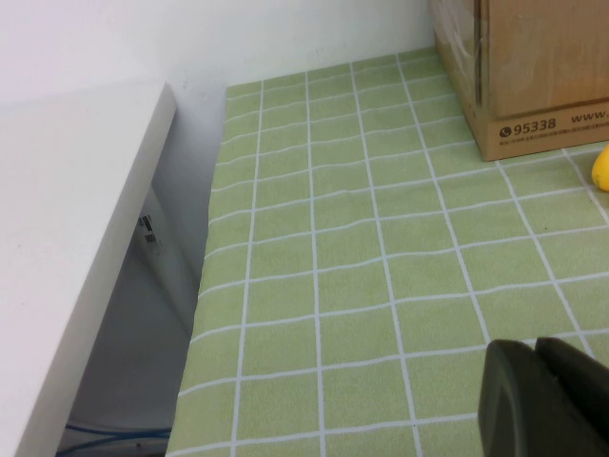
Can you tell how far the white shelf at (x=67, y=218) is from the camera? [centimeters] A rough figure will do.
~52 centimeters.
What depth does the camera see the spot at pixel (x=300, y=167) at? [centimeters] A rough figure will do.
~54 centimeters.
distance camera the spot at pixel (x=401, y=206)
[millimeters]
~467 millimeters.
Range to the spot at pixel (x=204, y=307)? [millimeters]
~416 millimeters.
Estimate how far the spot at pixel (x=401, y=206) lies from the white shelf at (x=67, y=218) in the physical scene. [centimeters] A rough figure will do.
~29 centimeters.
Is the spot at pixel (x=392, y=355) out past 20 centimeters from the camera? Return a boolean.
True
